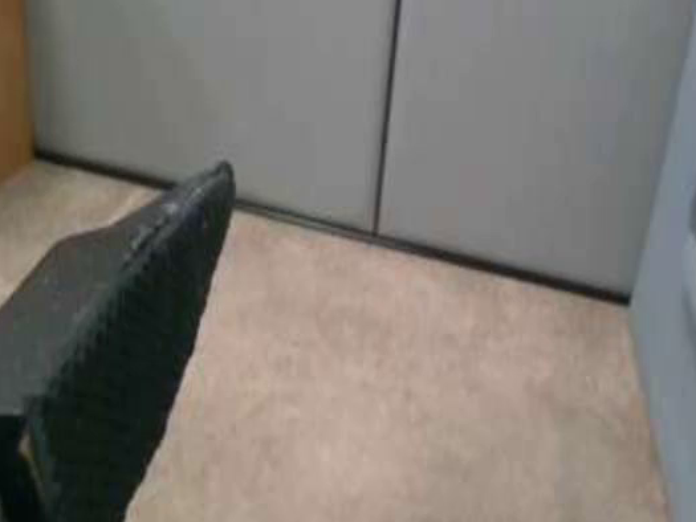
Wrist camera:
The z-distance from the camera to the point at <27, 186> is 105.0cm.
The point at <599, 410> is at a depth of 74.4cm.
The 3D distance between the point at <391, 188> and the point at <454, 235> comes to 10.4cm.
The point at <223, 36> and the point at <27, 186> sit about 35.3cm from each other.
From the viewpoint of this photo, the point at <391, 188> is 93.9cm away.
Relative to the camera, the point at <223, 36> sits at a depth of 93.3cm.
